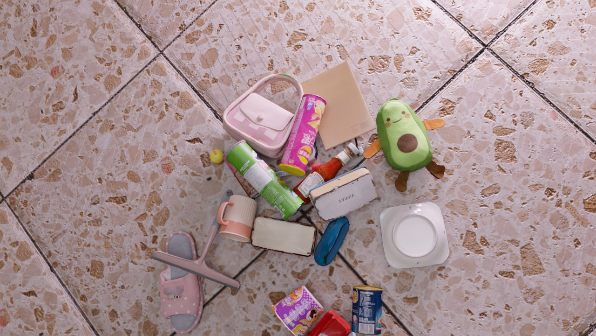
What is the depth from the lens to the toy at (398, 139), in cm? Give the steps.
Edges: (398, 99), (399, 191)
True span across the view: about 23.9 cm
Apparent span = sqrt((399 - 398)^2 + (191 - 99)^2) = 92 px
Focal length: about 430 px
Depth = focal length * true span / apparent span = 430 * 23.9 / 92 = 111.7 cm
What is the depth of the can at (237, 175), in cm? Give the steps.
Edges: (224, 156), (257, 197)
True span across the view: about 14.5 cm
Apparent span = sqrt((257 - 224)^2 + (197 - 156)^2) = 53 px
Depth = focal length * true span / apparent span = 430 * 14.5 / 53 = 117.6 cm
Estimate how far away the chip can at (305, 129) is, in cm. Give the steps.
Edges: (318, 95), (291, 174)
True span across the view: about 21.9 cm
Apparent span = sqrt((318 - 291)^2 + (174 - 95)^2) = 83 px
Depth = focal length * true span / apparent span = 430 * 21.9 / 83 = 113.5 cm
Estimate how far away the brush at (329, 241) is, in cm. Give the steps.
Edges: (344, 216), (319, 265)
True span across the view: about 14.2 cm
Apparent span = sqrt((344 - 319)^2 + (265 - 216)^2) = 55 px
Depth = focal length * true span / apparent span = 430 * 14.2 / 55 = 111.0 cm
